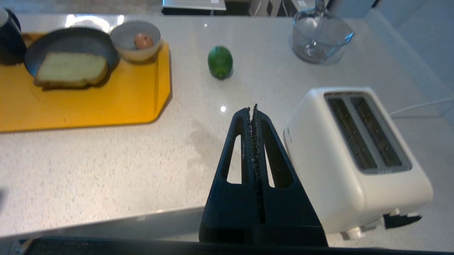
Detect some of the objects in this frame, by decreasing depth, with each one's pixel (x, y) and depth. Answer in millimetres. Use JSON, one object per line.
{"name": "clear glass measuring cup", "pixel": [317, 38], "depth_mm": 644}
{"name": "dark gray plate", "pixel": [95, 41], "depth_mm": 571}
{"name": "mesh bowl", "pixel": [123, 36], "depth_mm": 560}
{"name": "brown egg", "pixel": [142, 41], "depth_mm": 545}
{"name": "green lime", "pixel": [220, 59], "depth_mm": 536}
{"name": "yellow tray", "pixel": [132, 94], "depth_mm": 523}
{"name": "bread slice", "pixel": [62, 70], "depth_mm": 490}
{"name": "white toaster", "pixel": [355, 167], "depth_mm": 319}

